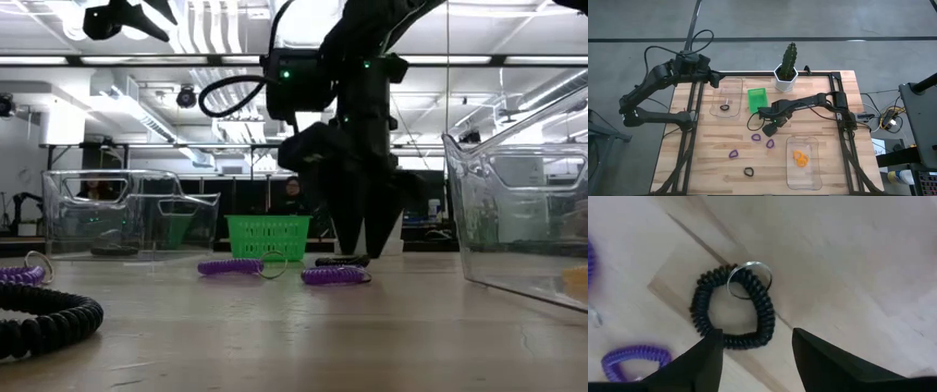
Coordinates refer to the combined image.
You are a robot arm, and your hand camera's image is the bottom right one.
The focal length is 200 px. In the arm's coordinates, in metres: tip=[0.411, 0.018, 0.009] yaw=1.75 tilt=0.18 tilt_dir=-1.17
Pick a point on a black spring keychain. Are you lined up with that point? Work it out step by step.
Black spring keychain: at (733, 314)
Going straight down, the gripper lands at: (763, 334)
Gap right in the picture ~ -0.019 m
Gap up in the picture ~ 0.007 m
Picture right, in the arm's axes = (cos(yaw), sin(yaw)) = (cos(1.75), sin(1.75)) = (-0.178, 0.984)
Picture up, in the arm's axes = (-sin(yaw), cos(yaw)) = (-0.984, -0.178)
Move = gap right * picture right + gap up * picture up = -0.019 * (-0.178, 0.984) + 0.007 * (-0.984, -0.178) = (-0.004, -0.020) m
Target = tip + move = (0.411, 0.018) + (-0.004, -0.020) = (0.407, -0.002) m
Length of the move = sqrt((-0.004)**2 + (-0.020)**2) = 0.02040 m
Lined up (within 0.02 m)? 0.02040 >= 0.02, so no
